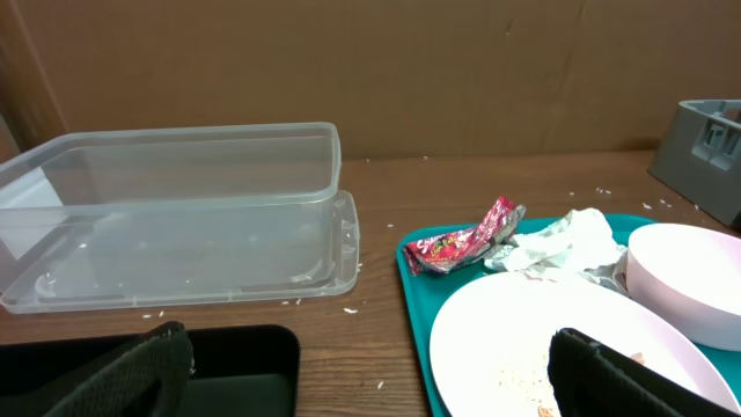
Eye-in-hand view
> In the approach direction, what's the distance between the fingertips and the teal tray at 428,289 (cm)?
Approximately 20.9 centimeters.
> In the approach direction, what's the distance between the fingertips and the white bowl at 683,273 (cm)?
Approximately 21.7 centimeters.
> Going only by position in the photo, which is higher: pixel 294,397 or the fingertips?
The fingertips.
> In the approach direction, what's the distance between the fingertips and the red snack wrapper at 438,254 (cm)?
Approximately 23.8 centimeters.
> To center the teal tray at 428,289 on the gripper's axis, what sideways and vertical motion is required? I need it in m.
0.053 meters to the right; 0.146 meters down.
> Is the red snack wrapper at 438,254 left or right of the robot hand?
Right.
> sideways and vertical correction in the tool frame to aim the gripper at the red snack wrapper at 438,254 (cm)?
6.5 centimeters to the right; 12.7 centimeters down.
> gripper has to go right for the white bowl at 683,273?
Yep.
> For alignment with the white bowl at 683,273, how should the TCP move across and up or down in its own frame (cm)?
29.3 centimeters to the right; 13.5 centimeters down.
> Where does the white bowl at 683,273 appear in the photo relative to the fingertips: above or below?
Above.
